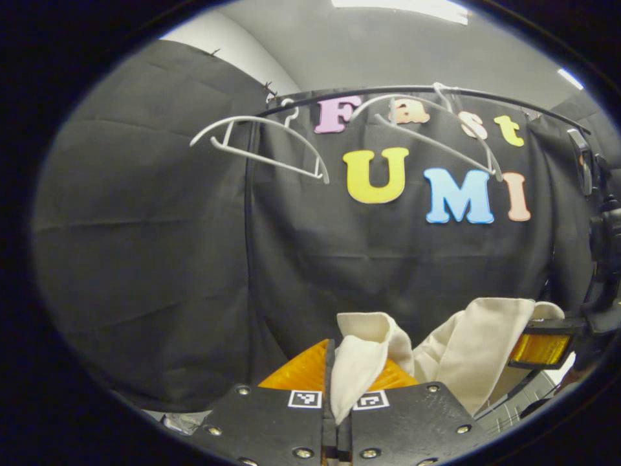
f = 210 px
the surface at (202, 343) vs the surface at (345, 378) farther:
The surface at (202, 343).
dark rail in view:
True.
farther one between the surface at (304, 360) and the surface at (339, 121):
The surface at (339, 121).
